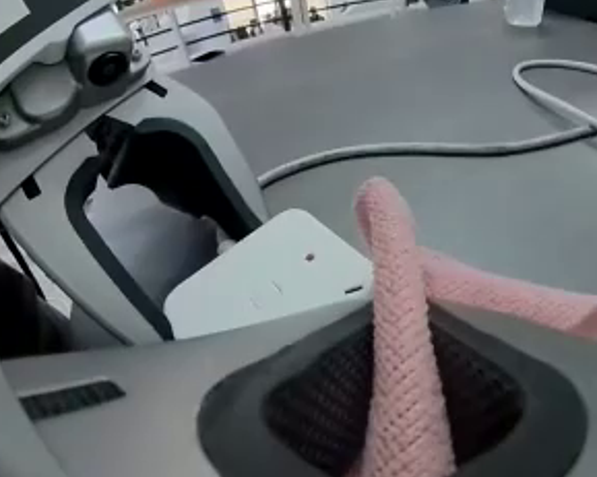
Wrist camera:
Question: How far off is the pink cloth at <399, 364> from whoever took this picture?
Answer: The depth is 8 centimetres.

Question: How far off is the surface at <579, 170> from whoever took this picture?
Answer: The depth is 16 centimetres.

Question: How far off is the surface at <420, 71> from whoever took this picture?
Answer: The depth is 30 centimetres.

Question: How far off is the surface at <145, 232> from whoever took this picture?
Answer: The depth is 24 centimetres.

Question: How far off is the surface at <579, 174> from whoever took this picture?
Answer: The depth is 15 centimetres.

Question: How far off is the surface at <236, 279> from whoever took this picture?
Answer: The depth is 15 centimetres.

